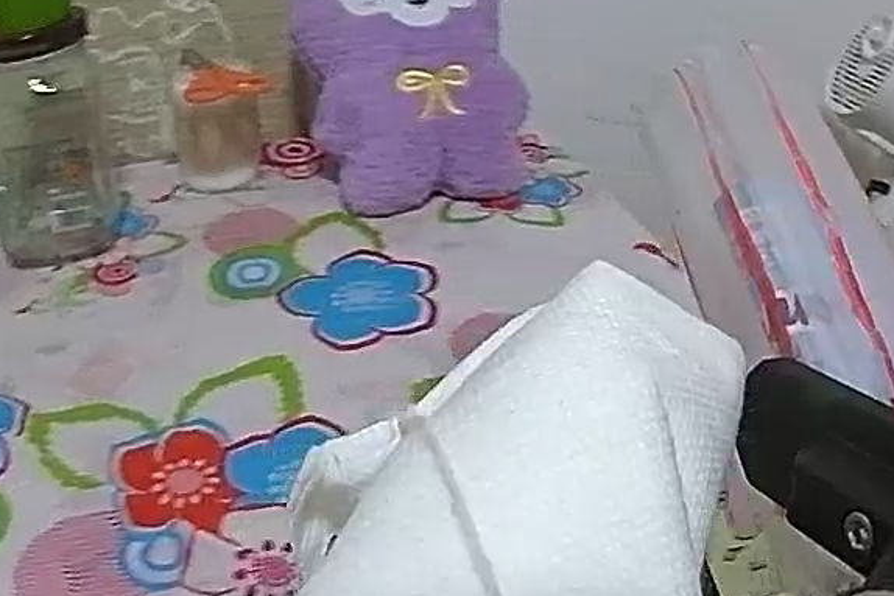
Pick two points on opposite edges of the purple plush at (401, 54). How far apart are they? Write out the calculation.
Real size ≈ 11.8 cm
Opposite edges: (315, 73), (499, 33)
Size in the image = √((499 − 315)² + (73 − 33)²) = 188 px
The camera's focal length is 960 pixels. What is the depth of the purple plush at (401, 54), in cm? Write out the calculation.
Depth = focal length × real size / size in the image = 960 × 11.8 / 188 = 60.3 cm
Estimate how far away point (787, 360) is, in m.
0.12
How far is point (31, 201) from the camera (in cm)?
48.9
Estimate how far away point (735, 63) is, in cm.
16.6
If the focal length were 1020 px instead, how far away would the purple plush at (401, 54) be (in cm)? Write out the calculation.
Depth = focal length × real size / size in the image = 1020 × 11.8 / 188 = 64.0 cm
